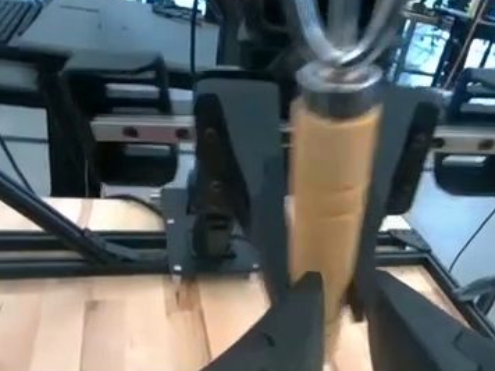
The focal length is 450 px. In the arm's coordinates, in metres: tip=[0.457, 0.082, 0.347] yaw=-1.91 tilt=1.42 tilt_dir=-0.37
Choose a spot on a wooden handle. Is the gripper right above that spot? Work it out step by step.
Wooden handle: at (334, 142)
Spot straight below the gripper: (348, 289)
Gap right in the image ≈ -0.013 m
Gap up in the image ≈ -0.002 m
Image right, in the arm's axes = (cos(yaw), sin(yaw)) = (cos(-1.91), sin(-1.91)) = (-0.333, -0.943)
Image up, in the arm's axes = (-sin(yaw), cos(yaw)) = (0.943, -0.333)
Move = gap right × image right + gap up × image up = -0.013 × (-0.333, -0.943) + (-0.002) × (0.943, -0.333) = (0.002, 0.013) m
New position = tip + move = (0.457, 0.082) + (0.002, 0.013) = (0.459, 0.095) m
Distance to move = √(0.002² + 0.013²) = 0.013 m
Lined up (within 0.02 m)? 0.013 < 0.02, so yes
